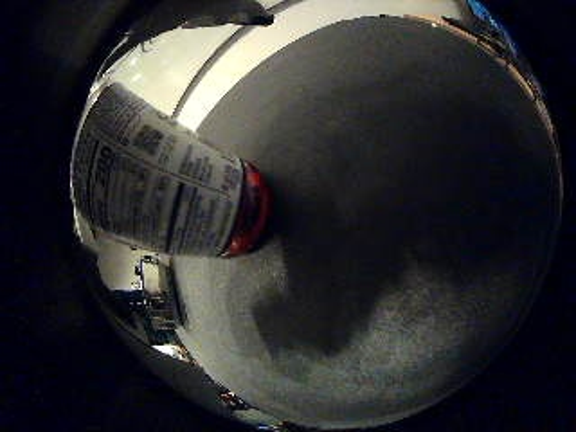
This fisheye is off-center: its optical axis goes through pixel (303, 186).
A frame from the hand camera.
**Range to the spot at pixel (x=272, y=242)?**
~76mm.

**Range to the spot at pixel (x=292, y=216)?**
~75mm.

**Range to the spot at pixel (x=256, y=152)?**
~118mm.

